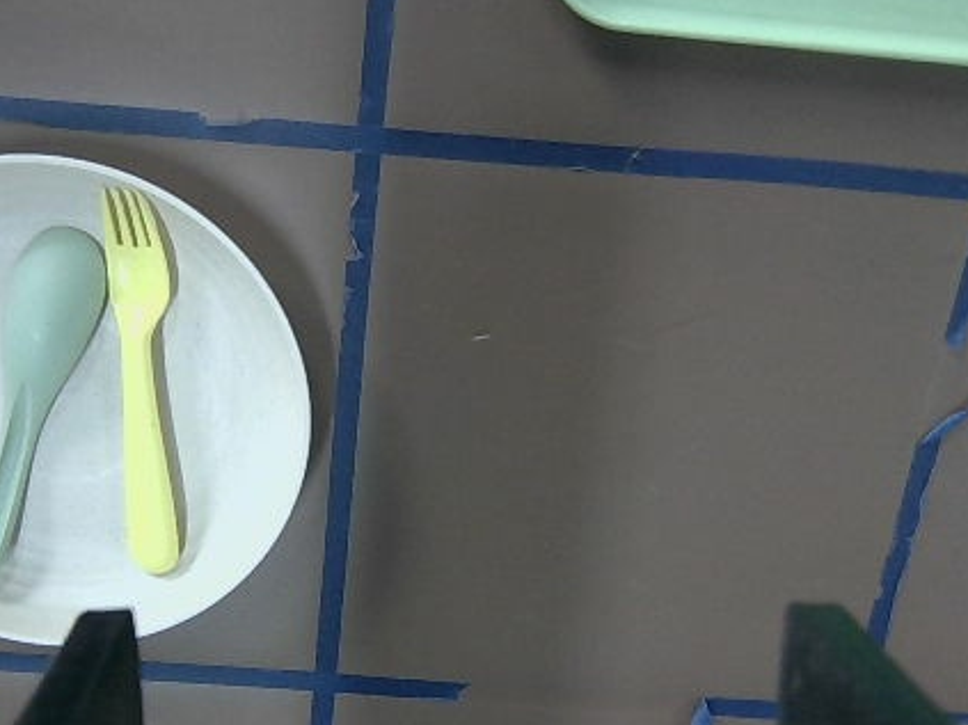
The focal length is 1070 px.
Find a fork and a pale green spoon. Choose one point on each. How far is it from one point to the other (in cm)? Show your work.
Fork: pixel (140, 284), depth ≈ 40.7 cm
Pale green spoon: pixel (58, 280), depth ≈ 40.4 cm
Gap in the image plane ≈ 3.1 cm
Depth gap = 40.7 − 40.4 = 0.3 cm
Straight-line distance = √(gap in the image plane² + depth gap²) = √(3.1² + 0.3²) = 3.1 cm
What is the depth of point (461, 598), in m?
0.460
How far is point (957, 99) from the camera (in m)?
0.395
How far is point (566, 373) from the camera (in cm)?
42.8
